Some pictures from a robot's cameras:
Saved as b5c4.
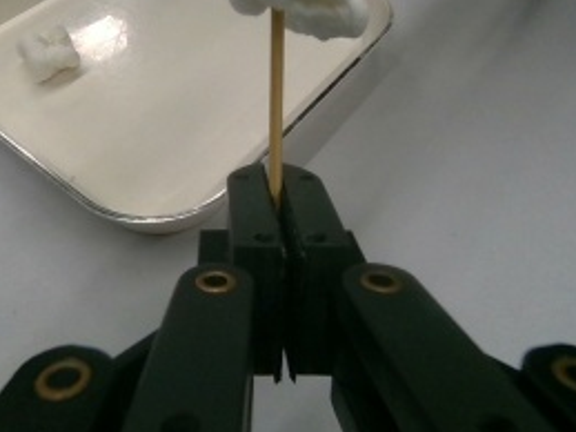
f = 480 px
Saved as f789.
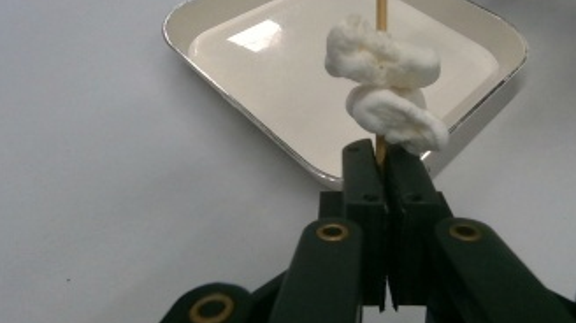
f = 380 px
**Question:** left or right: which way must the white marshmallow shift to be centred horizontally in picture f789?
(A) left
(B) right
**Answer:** A

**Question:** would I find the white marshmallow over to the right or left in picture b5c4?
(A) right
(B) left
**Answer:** B

